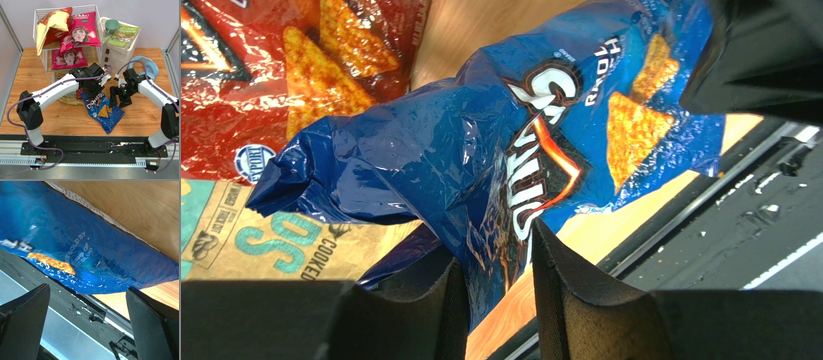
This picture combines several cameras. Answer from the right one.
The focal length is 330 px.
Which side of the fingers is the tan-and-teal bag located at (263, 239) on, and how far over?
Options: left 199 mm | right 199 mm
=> left 199 mm
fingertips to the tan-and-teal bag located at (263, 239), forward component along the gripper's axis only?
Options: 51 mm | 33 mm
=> 51 mm
